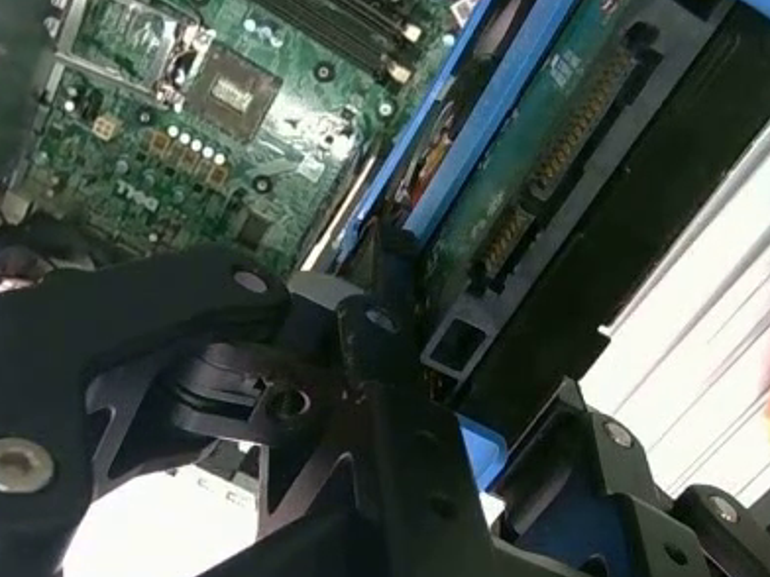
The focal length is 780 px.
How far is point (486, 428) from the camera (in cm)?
13.2
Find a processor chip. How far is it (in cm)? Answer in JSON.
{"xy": [234, 91], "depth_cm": 42.7}
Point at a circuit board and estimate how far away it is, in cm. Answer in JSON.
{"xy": [521, 193], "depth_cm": 11.9}
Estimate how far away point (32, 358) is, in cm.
7.8
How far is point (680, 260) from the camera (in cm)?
48.4
